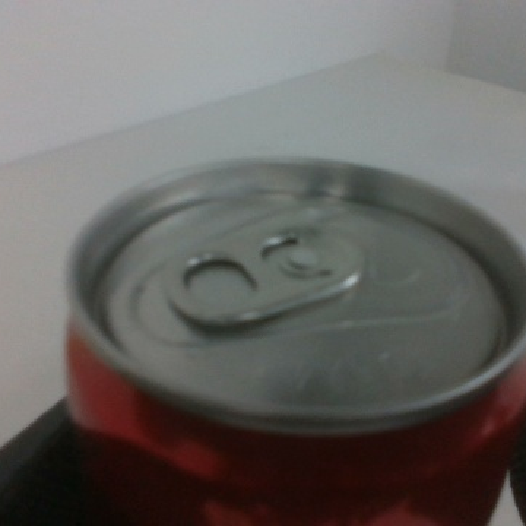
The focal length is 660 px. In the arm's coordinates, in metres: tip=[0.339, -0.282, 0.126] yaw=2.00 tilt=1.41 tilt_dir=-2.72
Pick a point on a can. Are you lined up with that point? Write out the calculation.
Can: pixel (298, 336)
Spot straight below the gripper: (303, 518)
Offset right in the picture ≈ 0.004 m
Offset up in the picture ≈ 0.122 m
Picture right, in the arm's axes = (cos(yaw), sin(yaw)) = (cos(2.00), sin(2.00)) = (-0.416, 0.909)
Picture up, in the arm's axes = (-sin(yaw), cos(yaw)) = (-0.909, -0.416)
Move = offset right × picture right + offset up × picture up = 0.004 × (-0.416, 0.909) + 0.122 × (-0.909, -0.416) = (-0.113, -0.047) m
Goal = tip + move = (0.339, -0.282) + (-0.113, -0.047) = (0.226, -0.329) m
Length of the move = √((-0.113)² + (-0.047)²) = 0.122 m
Lined up (within 0.02 m)? 0.122 ≥ 0.02, so no
